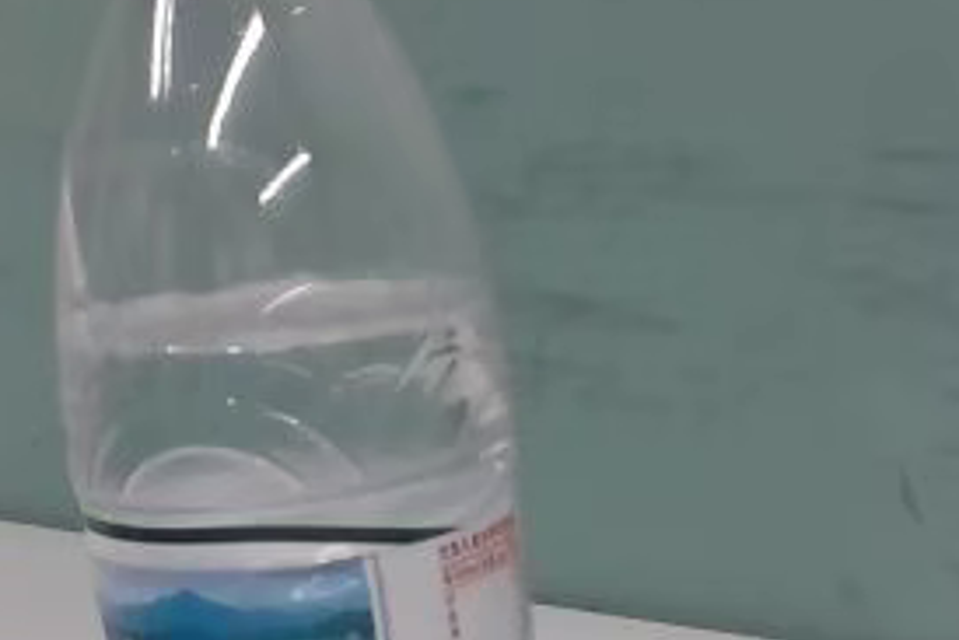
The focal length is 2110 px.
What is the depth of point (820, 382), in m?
0.590
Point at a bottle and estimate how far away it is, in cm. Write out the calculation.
Location: (281, 347)
Edge pixels: (97, 563), (513, 511)
Span in the image = √((513 - 97)² + (563 - 511)²) = 419 px
True span ≈ 5.8 cm
Depth = focal length · true span / span in the image = 2110 · 5.8 / 419 = 29.2 cm
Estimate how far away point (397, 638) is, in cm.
28.6
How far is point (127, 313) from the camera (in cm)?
27.6
